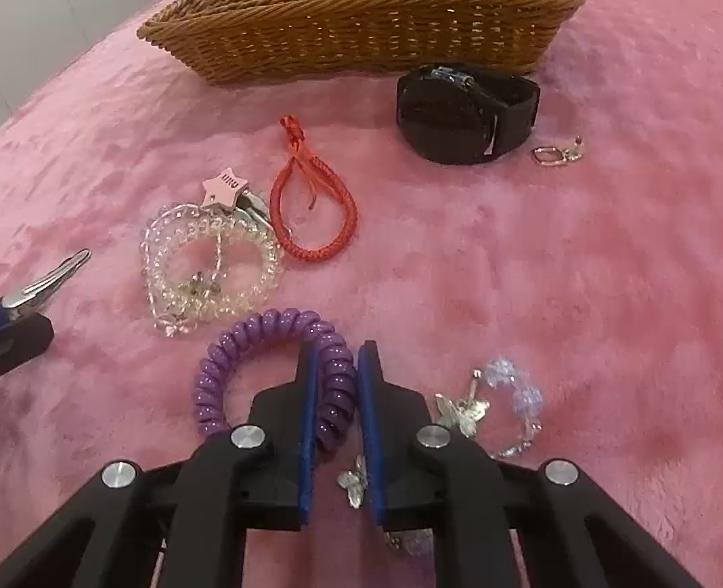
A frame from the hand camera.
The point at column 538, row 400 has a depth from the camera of 111 millimetres.
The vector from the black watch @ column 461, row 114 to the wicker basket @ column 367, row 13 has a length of 85 millimetres.
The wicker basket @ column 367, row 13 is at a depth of 183 millimetres.
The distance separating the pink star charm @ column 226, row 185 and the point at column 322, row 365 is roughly 103 millimetres.
